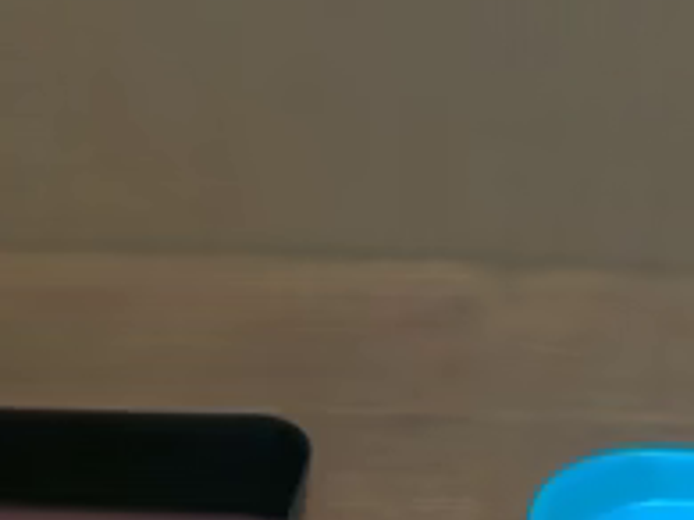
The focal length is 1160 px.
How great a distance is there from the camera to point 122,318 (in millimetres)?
577

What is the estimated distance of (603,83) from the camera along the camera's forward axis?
0.583 meters

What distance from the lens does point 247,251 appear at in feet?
2.139

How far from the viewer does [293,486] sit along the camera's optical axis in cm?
39.6

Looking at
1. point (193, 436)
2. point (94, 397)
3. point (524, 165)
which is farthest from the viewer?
point (524, 165)

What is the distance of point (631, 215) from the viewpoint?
60.3cm

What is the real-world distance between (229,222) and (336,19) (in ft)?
0.414

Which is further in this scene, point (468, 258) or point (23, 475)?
point (468, 258)

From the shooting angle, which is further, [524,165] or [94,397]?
[524,165]

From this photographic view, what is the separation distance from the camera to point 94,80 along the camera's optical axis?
637 millimetres

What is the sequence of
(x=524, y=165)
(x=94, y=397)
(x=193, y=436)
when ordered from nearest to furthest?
(x=193, y=436), (x=94, y=397), (x=524, y=165)

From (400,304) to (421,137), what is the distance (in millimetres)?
93

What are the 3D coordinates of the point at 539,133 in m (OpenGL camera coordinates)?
(0.099, 0.064, -0.598)

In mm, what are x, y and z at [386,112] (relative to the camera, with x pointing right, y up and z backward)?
(22, 74, -611)

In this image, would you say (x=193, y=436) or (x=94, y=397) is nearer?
(x=193, y=436)

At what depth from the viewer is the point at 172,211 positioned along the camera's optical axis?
655 mm

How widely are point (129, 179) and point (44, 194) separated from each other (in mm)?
51

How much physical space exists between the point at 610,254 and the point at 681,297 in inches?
2.34

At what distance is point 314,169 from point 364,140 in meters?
0.032

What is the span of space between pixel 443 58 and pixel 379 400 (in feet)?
0.642

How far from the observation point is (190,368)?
52.5cm

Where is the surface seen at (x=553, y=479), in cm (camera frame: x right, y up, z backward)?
(7.2, -7.6, -39.4)

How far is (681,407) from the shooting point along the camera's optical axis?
0.467m
